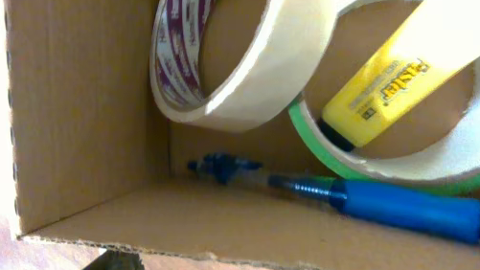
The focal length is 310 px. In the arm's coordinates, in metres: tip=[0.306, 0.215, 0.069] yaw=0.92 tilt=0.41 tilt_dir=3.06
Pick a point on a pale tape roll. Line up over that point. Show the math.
Pale tape roll: pixel (264, 82)
Spot straight below the gripper: (258, 192)
Offset right in the image ≈ 0.010 m
Offset up in the image ≈ 0.053 m
Image right, in the arm's axes = (cos(yaw), sin(yaw)) = (cos(0.92), sin(0.92)) = (0.606, 0.796)
Image up, in the arm's axes = (-sin(yaw), cos(yaw)) = (-0.796, 0.606)
Move = offset right × image right + offset up × image up = 0.010 × (0.606, 0.796) + 0.053 × (-0.796, 0.606) = (-0.036, 0.040) m
Goal = tip + move = (0.306, 0.215) + (-0.036, 0.040) = (0.270, 0.255) m
Length of the move = √((-0.036)² + 0.040²) = 0.054 m
Lined up to begin with (within 0.02 m)? 0.054 ≥ 0.02, so no
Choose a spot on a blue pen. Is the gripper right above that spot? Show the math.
Blue pen: pixel (456, 218)
Spot straight below the gripper: (258, 192)
Offset right in the image ≈ 0.066 m
Offset up in the image ≈ 0.014 m, ignoring height (the point only appears below the landing spot because of the viewpoint)
Image right, in the arm's axes = (cos(yaw), sin(yaw)) = (cos(0.92), sin(0.92)) = (0.606, 0.796)
Image up, in the arm's axes = (-sin(yaw), cos(yaw)) = (-0.796, 0.606)
Move = offset right × image right + offset up × image up = 0.066 × (0.606, 0.796) + 0.014 × (-0.796, 0.606) = (0.029, 0.061) m
Goal = tip + move = (0.306, 0.215) + (0.029, 0.061) = (0.335, 0.276) m
Length of the move = √(0.029² + 0.061²) = 0.068 m
Lined up (within 0.02 m)? 0.068 ≥ 0.02, so no
